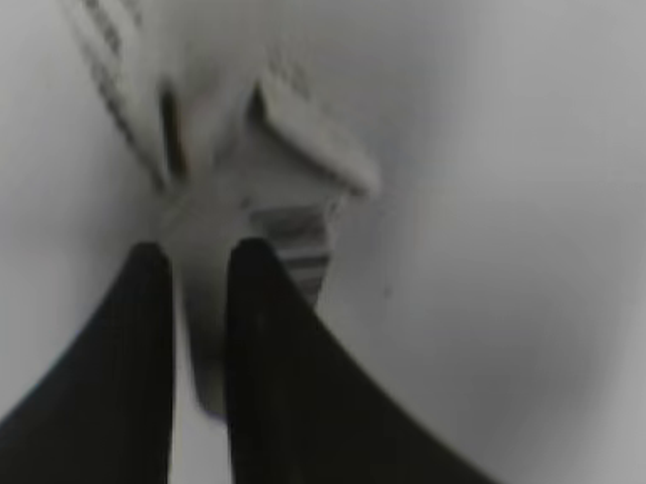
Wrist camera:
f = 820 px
Prompt: How far does the hand need to go straight ahead to be even with the waste paper near x=191, y=19? (in millimeters)
Response: 11 millimeters

Prompt: How far above or below the gripper's pointing line is the waste paper near x=191, y=19 in the wrist camera image? (in millimeters)
Response: 41 millimeters up

